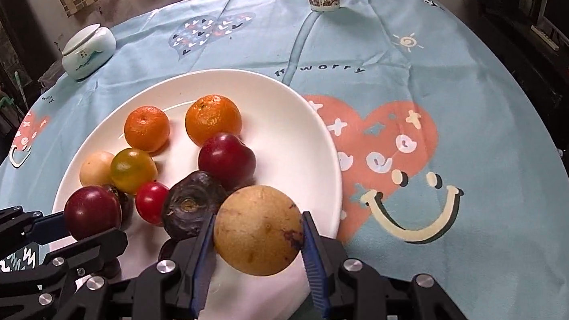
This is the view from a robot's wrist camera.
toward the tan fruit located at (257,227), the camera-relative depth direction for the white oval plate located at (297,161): closer
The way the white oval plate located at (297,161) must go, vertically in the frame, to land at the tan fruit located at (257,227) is down.
